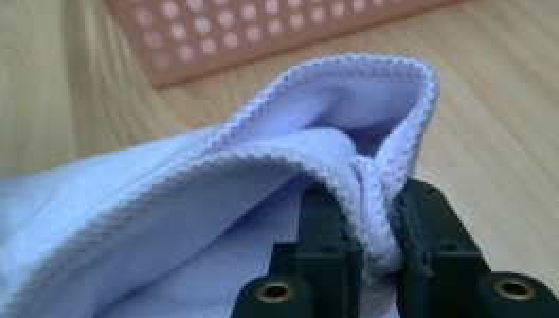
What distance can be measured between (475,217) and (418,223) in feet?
0.513

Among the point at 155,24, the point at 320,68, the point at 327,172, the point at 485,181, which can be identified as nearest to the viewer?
the point at 327,172

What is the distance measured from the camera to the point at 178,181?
0.104 m

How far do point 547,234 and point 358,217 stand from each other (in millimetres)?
163

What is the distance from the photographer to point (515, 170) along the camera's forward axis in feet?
0.767

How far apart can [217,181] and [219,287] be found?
0.082 m

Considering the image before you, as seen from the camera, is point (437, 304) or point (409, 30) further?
point (409, 30)

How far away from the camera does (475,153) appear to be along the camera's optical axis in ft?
0.803

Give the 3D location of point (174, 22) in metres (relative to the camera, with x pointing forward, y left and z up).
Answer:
(0.283, 0.060, 0.080)

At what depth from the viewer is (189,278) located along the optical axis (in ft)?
0.601

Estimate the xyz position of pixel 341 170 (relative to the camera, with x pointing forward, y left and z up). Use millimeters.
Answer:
(98, -14, -3)

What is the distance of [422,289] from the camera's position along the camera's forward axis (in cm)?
7.3

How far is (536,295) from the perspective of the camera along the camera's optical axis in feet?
0.204

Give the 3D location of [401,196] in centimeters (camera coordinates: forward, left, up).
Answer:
(9.6, -2.6, -0.8)

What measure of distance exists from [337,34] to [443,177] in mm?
140

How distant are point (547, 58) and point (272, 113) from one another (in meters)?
0.243

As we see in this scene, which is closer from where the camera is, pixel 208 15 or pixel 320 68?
pixel 320 68

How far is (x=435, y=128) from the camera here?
26.1 centimetres

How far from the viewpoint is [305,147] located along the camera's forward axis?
0.346 feet

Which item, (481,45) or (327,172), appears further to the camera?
(481,45)

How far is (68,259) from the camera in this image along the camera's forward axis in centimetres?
10.7

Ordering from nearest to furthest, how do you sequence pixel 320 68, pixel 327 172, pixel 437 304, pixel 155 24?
pixel 437 304 < pixel 327 172 < pixel 320 68 < pixel 155 24

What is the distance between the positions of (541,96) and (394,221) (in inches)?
8.83
